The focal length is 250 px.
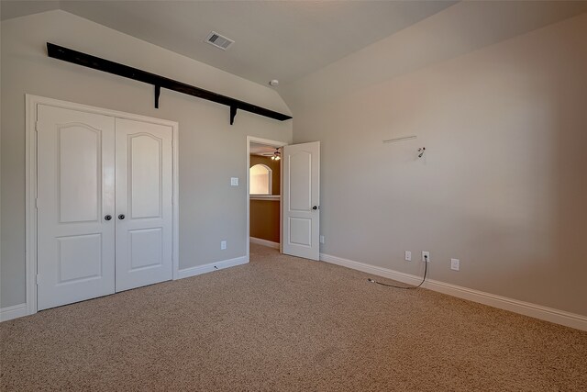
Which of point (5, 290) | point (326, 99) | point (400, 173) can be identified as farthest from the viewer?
point (326, 99)

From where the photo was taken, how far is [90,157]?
2.72 meters

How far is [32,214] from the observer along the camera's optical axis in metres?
2.42

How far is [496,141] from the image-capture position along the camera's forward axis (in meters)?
2.62

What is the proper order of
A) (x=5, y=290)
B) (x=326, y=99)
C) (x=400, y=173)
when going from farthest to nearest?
(x=326, y=99) > (x=400, y=173) > (x=5, y=290)

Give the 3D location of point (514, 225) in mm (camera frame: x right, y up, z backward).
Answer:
(2220, -295, -2543)

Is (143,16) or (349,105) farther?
(349,105)

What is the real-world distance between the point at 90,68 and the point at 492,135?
432cm

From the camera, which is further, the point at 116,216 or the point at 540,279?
the point at 116,216

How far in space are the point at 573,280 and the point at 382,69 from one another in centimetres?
297

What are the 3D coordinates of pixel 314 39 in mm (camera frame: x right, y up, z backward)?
(245, 1848, -2994)

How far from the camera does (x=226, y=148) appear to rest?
12.7 feet

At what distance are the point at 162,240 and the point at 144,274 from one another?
1.47ft

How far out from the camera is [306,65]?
362 centimetres

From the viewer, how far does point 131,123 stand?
2.98m

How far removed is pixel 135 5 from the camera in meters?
2.46

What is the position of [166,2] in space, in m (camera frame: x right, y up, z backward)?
(-1.21, 1.85, -2.41)

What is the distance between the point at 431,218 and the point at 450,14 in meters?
2.15

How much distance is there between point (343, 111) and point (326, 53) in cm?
95

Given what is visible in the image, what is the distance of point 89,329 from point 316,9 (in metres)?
3.60

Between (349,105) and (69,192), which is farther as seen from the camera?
(349,105)

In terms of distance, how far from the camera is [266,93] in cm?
438

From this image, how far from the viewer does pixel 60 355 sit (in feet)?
5.96
